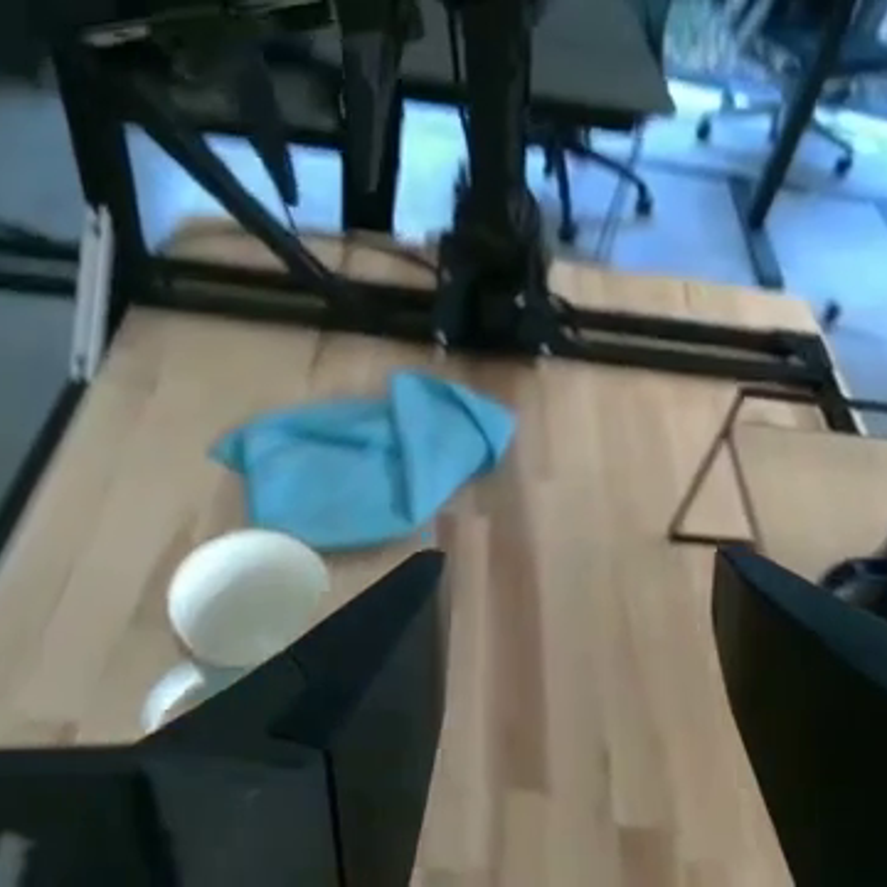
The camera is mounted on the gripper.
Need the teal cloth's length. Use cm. 24.7 cm
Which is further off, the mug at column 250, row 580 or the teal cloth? the teal cloth
